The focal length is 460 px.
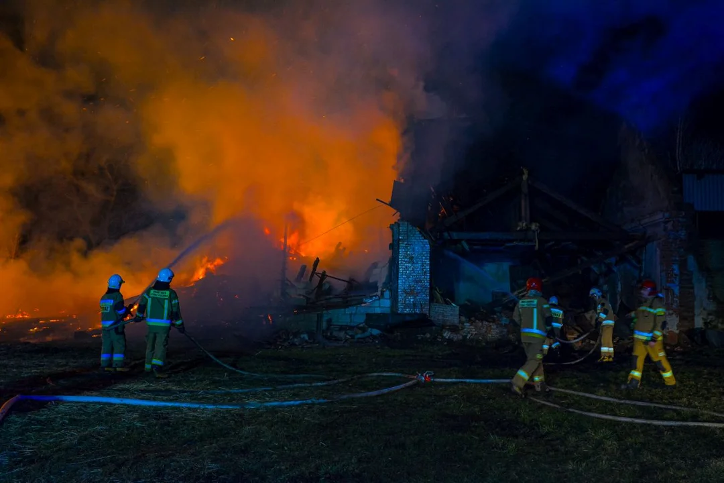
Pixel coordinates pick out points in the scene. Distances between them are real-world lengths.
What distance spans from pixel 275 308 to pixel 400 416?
9.37 meters

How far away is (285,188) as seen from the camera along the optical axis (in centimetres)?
2153

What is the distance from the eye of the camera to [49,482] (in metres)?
3.55

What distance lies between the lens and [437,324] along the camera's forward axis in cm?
1260

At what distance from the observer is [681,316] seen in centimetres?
1179

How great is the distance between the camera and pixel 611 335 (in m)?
9.42

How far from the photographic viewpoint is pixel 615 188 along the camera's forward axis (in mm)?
14266

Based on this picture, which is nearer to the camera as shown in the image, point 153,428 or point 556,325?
point 153,428

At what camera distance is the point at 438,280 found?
1448 cm

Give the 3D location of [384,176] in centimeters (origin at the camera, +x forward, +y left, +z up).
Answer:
(1981, -96, 276)

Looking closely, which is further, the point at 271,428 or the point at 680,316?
the point at 680,316

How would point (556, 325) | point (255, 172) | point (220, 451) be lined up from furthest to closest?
1. point (255, 172)
2. point (556, 325)
3. point (220, 451)

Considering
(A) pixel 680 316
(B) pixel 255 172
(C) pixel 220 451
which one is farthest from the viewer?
(B) pixel 255 172

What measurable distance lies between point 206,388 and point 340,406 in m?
2.19

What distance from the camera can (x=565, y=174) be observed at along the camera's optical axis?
1462 cm

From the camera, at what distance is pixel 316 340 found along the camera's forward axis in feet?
40.3

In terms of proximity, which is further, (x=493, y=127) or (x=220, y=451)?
(x=493, y=127)

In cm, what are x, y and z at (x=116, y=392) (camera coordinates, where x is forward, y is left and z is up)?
(639, 337, -207)

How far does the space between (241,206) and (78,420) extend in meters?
17.0

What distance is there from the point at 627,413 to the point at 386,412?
2.87m

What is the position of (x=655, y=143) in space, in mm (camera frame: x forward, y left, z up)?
(12664, -7994, 2659)

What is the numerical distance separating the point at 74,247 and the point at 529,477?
2622 centimetres

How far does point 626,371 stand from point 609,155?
26.4ft
